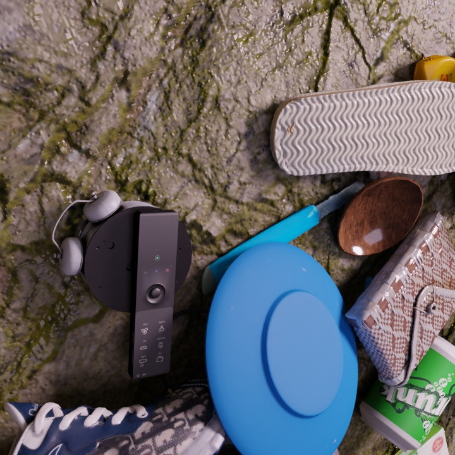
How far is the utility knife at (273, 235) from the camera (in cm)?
60.8
